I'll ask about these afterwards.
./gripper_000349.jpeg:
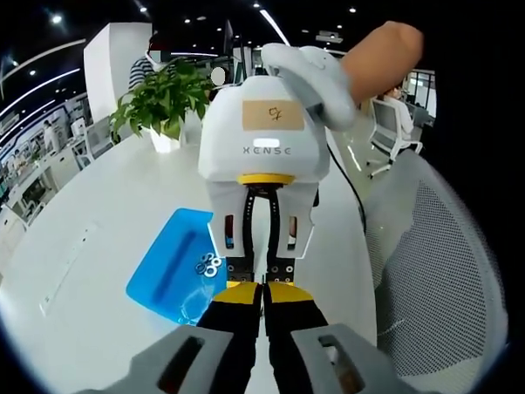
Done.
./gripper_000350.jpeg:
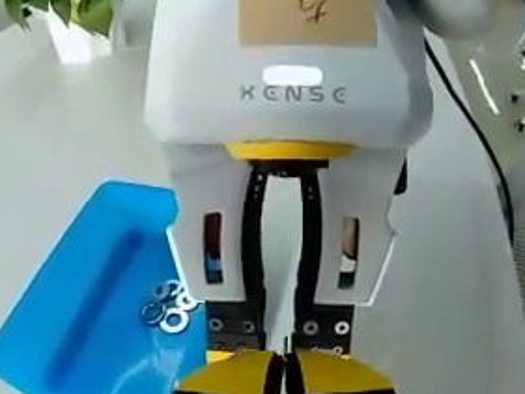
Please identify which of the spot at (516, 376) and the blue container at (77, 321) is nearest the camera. The spot at (516, 376) is closest.
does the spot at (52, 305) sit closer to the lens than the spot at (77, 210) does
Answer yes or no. yes
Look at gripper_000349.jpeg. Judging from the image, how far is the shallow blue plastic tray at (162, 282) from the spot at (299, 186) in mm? Best guess: 242 mm.
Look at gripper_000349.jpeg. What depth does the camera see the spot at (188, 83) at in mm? Depth: 480 mm.
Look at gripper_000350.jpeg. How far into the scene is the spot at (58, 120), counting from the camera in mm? Estimated at 473 mm.
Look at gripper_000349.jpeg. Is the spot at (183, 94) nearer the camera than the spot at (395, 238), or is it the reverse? I'd say the spot at (395, 238).
